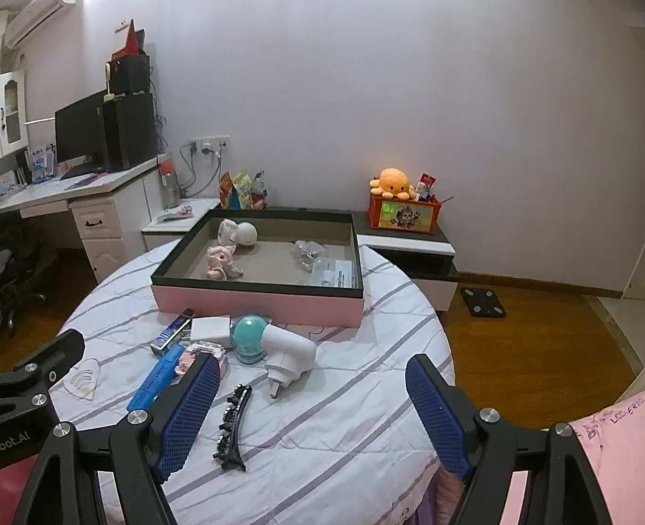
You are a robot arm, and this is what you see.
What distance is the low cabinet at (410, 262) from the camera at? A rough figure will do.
~128 cm
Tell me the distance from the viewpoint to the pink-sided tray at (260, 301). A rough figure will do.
~35 cm
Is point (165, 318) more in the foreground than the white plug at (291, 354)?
No
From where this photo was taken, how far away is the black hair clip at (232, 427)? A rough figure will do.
~22 cm
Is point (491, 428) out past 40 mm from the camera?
Yes
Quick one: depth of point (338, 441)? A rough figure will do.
~23 cm
